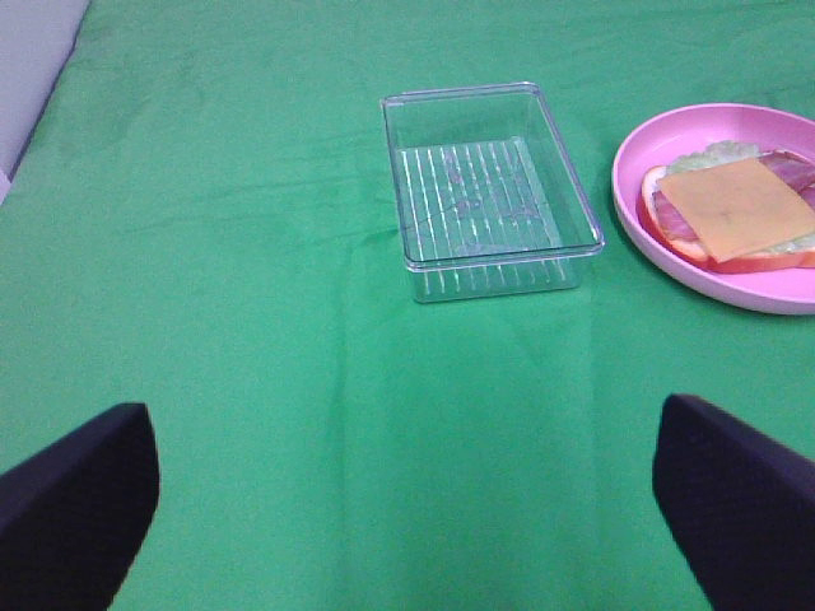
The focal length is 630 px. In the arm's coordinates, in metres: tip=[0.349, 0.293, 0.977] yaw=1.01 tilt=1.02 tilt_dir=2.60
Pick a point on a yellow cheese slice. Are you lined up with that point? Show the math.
Yellow cheese slice: at (743, 210)
Where the gripper would land if it went straight down: below the image
Gap right in the image: about 0.241 m
Gap up in the image: about 0.267 m
Image right, in the arm's axes = (cos(yaw), sin(yaw)) = (cos(1.01), sin(1.01)) = (0.532, 0.847)
Image up, in the arm's axes = (-sin(yaw), cos(yaw)) = (-0.847, 0.532)
Move = gap right * image right + gap up * image up = 0.241 * (0.532, 0.847) + 0.267 * (-0.847, 0.532) = (-0.098, 0.346) m
New position = tip + move = (0.349, 0.293) + (-0.098, 0.346) = (0.251, 0.639) m
Distance to move = sqrt((-0.098)^2 + 0.346^2) = 0.360 m
Lined up (within 0.02 m)? 0.360 >= 0.02, so no
